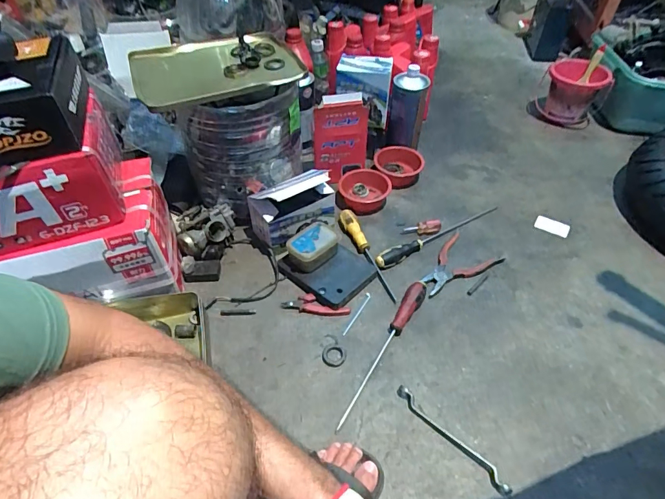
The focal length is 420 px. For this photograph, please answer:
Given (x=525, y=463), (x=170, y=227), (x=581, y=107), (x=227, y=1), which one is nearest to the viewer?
(x=525, y=463)

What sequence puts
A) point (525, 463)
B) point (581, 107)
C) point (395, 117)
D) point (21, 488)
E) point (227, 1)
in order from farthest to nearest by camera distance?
point (581, 107) > point (395, 117) > point (227, 1) > point (525, 463) > point (21, 488)

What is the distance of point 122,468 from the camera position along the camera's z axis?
0.143 meters

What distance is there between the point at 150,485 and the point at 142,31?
1.030 m

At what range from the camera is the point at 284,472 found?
1.051 ft

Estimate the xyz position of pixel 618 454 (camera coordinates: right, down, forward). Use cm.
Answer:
(42.0, 30.2, 62.6)

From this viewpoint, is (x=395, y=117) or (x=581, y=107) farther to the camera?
(x=581, y=107)

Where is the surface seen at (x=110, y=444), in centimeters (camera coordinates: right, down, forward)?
(-8.0, 7.0, 14.6)

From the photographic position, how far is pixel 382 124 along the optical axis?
3.508 feet

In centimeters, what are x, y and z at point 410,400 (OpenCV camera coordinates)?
(12.3, 23.9, 66.4)

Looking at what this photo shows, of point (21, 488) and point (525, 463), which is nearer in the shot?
point (21, 488)

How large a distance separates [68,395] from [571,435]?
709mm

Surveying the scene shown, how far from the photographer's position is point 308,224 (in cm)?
87.5

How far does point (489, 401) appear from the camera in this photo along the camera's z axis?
26.69 inches

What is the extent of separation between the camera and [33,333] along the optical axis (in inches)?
10.44

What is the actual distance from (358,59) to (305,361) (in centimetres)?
70.6

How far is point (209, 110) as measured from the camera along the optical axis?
753mm

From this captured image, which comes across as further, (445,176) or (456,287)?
(445,176)

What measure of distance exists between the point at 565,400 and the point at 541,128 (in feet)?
2.944

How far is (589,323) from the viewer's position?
2.569ft

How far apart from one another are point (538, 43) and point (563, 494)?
5.332 ft

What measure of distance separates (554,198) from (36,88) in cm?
105.0

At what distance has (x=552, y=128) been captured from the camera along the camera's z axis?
1.281m
